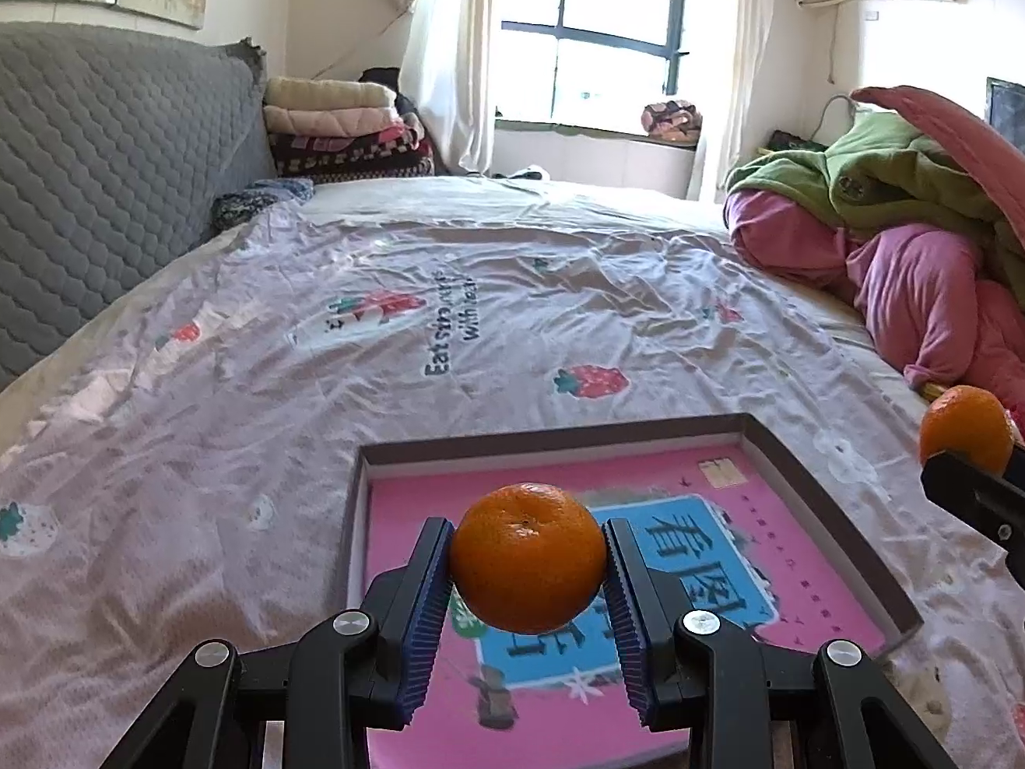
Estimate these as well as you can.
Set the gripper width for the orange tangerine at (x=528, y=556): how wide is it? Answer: About 38 mm
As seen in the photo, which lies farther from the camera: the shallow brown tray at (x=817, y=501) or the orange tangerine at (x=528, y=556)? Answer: The shallow brown tray
